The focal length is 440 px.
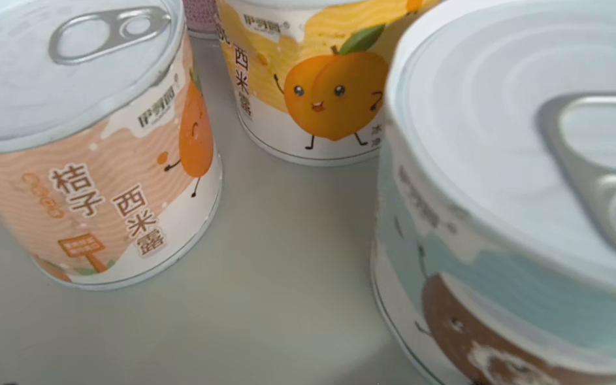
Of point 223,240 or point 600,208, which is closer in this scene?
point 600,208

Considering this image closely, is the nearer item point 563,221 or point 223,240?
point 563,221

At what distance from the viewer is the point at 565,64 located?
0.300 ft

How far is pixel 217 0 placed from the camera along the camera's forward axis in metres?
0.128

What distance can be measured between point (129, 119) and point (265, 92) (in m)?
0.054

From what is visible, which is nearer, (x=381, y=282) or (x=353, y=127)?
(x=381, y=282)

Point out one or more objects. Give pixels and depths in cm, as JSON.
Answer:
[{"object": "light blue can", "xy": [578, 204], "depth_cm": 7.4}]

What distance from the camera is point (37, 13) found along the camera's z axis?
0.118 meters

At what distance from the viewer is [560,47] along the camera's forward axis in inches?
3.72

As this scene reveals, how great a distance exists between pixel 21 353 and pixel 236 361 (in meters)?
0.066

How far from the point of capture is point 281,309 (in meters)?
0.129

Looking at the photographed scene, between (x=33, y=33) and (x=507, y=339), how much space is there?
0.436 ft

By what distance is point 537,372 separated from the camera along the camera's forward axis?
88 millimetres

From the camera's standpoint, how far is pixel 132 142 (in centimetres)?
10.2

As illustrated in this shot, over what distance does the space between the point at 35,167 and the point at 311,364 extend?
83 mm

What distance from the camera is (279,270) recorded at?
0.136 meters

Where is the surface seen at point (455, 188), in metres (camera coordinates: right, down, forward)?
(0.023, -0.001, 0.075)

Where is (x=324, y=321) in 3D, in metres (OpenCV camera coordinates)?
(0.003, 0.033, 0.127)
